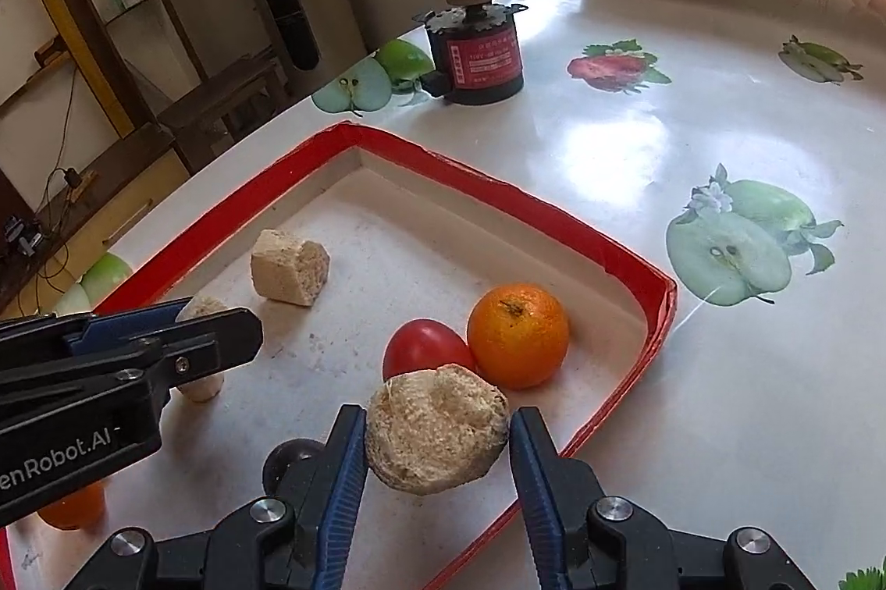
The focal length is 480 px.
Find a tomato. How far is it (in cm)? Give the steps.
Pixel: (425, 347)
Edges: (385, 350), (466, 344)
Apparent span = √((466 - 385)² + (350 - 344)²) = 81 px
True span ≈ 2.8 cm
Depth = focal length · true span / apparent span = 480 · 2.8 / 81 = 16.6 cm
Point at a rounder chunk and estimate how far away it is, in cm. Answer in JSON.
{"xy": [436, 442], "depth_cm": 10.9}
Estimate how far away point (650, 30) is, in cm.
33.1
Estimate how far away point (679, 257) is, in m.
0.19
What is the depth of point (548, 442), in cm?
10.0
